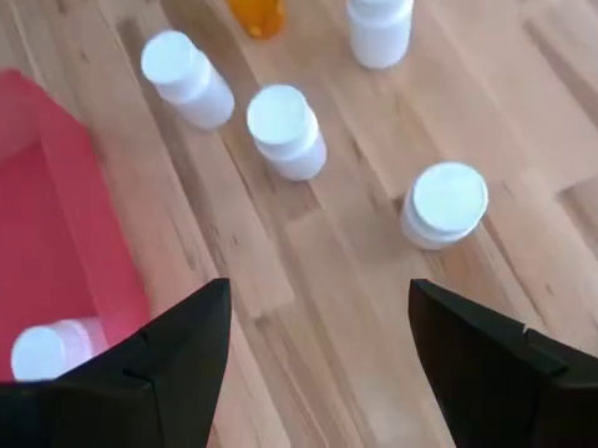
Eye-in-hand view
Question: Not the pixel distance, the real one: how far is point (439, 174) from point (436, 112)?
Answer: about 4in

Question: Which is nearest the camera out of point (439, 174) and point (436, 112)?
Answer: point (439, 174)

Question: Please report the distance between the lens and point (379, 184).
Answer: about 11in

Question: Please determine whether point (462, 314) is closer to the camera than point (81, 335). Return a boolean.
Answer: true

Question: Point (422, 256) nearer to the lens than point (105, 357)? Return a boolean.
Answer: false

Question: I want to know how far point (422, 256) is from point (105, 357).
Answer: about 9in

